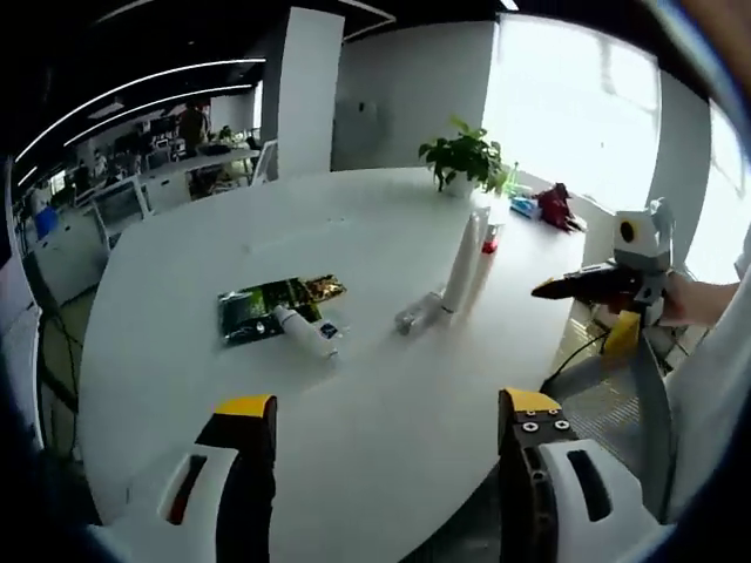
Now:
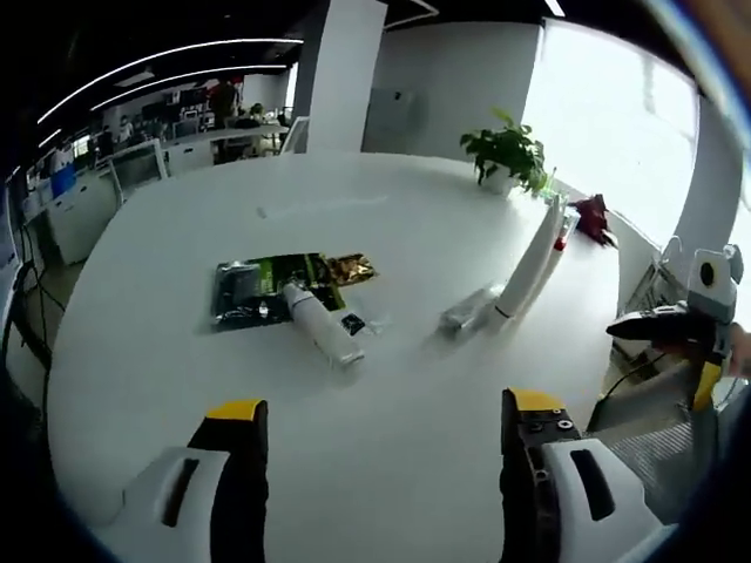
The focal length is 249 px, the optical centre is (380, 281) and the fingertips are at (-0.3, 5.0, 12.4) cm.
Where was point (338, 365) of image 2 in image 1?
[320, 363]
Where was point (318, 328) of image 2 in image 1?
[303, 337]
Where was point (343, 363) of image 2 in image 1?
[322, 359]
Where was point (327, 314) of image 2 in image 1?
[309, 326]
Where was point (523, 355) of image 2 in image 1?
[472, 342]
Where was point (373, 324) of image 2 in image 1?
[344, 329]
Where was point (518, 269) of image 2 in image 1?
[453, 272]
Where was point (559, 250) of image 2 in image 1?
[489, 253]
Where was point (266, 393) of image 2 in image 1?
[271, 392]
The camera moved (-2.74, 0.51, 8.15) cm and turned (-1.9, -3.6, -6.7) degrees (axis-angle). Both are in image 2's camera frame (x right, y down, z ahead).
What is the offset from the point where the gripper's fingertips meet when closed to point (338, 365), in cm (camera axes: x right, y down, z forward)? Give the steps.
In image 1: (320, 363)
Lens distortion: small
Without the rotation = (320, 363) rotated by (1.9, 3.6, 6.7) degrees = (328, 346)
Parallax in y = 346 - 365 = -19 px
Pixels from centre = 346 - 281 = 65 px
Depth = (focal length · move down - pixels from centre · move ahead) / parallax = (249 · 0.51 - 65 · 8.15) / (-19) = (126.99 - 529.75) / (-19) = -402.76 / (-19) = 21.2 cm
Right of the camera ≈ -3.8 cm
Down from the camera ≈ 7.5 cm
Offset = (right, down, depth) - fingertips = (-3.8, 7.5, 21.2) - (-0.3, 5.0, 12.4) = (-3.5, 2.5, 8.8) cm
Would closing now pinch that exact spot? no
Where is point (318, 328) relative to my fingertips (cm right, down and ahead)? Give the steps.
In image 1: (303, 337)
Lens distortion: small
Without the rotation = (303, 337) rotated by (1.9, 3.6, 6.7) degrees = (315, 319)
Parallax in y = 319 - 328 = -9 px, too small to triangulate
Depth ≈ 22.2 cm
Right of the camera ≈ -5.8 cm
Down from the camera ≈ 4.4 cm
Offset = (right, down, depth) - fingertips = (-5.8, 4.4, 22.2) - (-0.3, 5.0, 12.4) = (-5.5, -0.6, 9.8) cm
Would closing now pinch that exact spot? no
